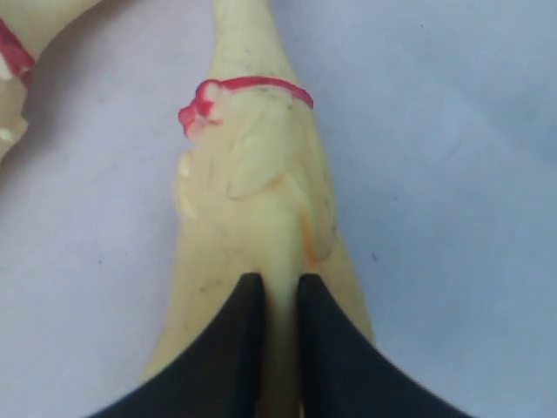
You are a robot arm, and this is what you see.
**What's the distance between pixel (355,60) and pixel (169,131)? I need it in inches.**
~5.2in.

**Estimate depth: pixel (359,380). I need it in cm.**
~6.9cm.

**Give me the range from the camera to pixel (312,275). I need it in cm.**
~11.4cm.

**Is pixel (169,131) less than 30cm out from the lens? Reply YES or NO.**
YES.

